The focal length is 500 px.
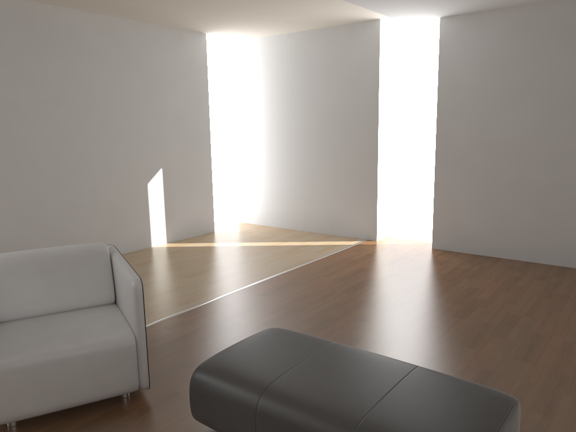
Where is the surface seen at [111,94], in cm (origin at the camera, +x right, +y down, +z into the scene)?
(-191, -132, 539)

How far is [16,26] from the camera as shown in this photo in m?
4.56

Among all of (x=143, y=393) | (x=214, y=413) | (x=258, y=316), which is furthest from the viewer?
(x=258, y=316)

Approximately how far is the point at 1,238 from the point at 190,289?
1.87 metres

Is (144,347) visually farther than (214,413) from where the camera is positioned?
Yes

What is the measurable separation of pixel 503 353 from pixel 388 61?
3923 mm

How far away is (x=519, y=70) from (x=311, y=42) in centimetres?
252

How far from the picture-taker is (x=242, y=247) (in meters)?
5.90

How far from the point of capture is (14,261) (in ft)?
9.24

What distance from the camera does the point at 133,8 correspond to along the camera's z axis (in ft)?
16.3

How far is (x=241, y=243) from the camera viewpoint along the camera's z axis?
6.10 m

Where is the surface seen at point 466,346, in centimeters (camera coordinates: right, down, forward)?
(114, 83, 318)

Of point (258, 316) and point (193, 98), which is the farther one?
point (193, 98)

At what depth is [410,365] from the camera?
2234 millimetres

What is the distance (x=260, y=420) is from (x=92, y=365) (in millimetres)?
948

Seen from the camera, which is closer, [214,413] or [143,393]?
[214,413]

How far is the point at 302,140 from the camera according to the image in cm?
658

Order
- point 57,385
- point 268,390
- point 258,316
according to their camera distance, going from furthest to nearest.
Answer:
point 258,316 > point 57,385 > point 268,390

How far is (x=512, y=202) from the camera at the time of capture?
5.11 meters

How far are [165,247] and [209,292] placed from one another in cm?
186

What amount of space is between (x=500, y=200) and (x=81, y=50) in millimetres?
4572

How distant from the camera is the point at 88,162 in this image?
5250 mm

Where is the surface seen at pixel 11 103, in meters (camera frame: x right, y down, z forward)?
(-2.54, -1.03, 4.59)
